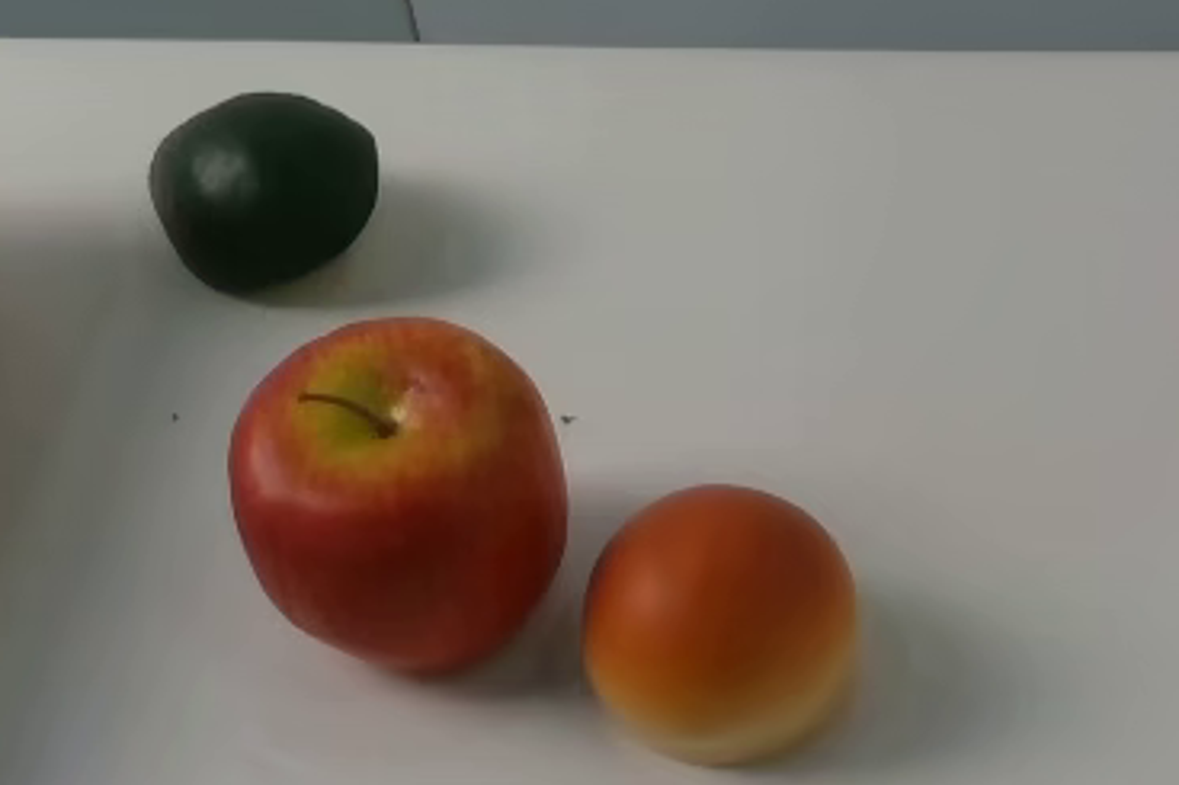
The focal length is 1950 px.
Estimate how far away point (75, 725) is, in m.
0.47
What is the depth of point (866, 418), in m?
0.54
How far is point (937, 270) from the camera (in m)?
0.57
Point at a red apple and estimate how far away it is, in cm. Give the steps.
Location: (398, 479)
Edges: (398, 318), (398, 668)
Size in pixels = 668 − 318 = 350 px
Actual size ≈ 8.3 cm
Depth = focal length × actual size / size in pixels = 1950 × 8.3 / 350 = 46.2 cm
